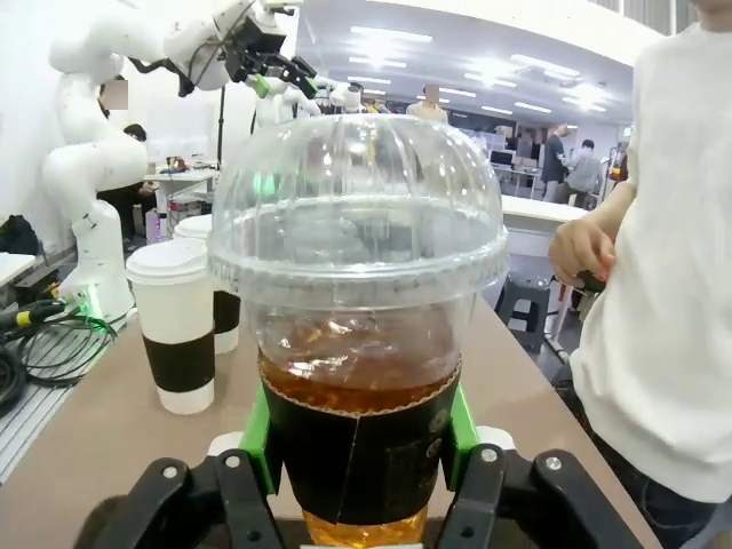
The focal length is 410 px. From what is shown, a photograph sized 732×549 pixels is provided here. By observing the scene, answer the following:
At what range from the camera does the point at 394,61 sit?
537.4 centimetres

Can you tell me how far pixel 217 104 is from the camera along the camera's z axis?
8.068ft

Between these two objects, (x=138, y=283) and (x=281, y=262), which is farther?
(x=138, y=283)

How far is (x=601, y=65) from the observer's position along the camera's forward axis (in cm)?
430.5

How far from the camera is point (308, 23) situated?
4.467m

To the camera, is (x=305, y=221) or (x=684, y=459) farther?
(x=684, y=459)

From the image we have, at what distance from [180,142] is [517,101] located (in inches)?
203.00

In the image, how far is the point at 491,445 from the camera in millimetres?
103

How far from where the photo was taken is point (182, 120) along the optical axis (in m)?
2.205

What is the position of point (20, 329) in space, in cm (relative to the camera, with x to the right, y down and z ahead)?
(-72.3, 9.3, 64.3)

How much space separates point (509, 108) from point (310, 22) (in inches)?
126.08

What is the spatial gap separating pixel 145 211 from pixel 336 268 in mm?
3806

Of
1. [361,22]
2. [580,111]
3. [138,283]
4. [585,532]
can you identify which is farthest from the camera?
[580,111]

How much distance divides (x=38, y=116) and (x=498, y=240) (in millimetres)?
3582

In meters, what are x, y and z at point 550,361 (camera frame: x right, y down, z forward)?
(1.082, 0.453, 2.260)

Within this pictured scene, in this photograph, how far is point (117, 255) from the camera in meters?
0.795

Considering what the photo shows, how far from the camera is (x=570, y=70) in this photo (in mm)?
4778

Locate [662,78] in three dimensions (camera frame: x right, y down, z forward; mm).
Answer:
(379, -265, 386)

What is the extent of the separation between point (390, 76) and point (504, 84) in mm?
1702

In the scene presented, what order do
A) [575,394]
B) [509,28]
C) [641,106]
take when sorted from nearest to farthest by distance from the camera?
[641,106] < [575,394] < [509,28]

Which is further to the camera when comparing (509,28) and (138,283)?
(509,28)

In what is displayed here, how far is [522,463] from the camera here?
9.8 centimetres

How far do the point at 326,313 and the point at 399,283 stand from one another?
0.060 ft
